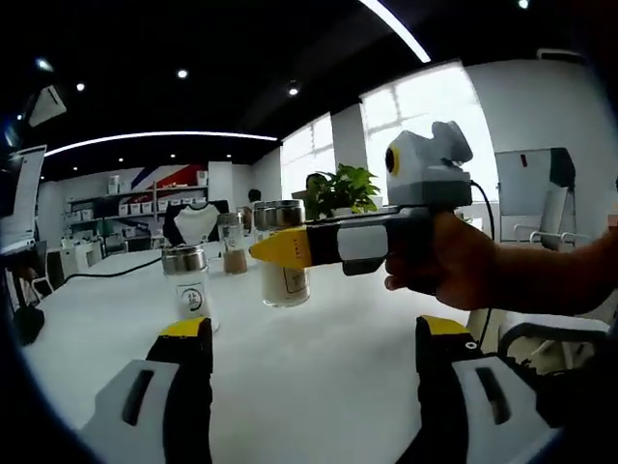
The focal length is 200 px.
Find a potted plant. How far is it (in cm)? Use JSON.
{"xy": [344, 192], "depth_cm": 98.7}
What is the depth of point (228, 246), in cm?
37.2
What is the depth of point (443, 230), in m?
0.118
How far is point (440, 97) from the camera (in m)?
1.715
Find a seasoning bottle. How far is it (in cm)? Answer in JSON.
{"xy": [185, 268], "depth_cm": 14.5}
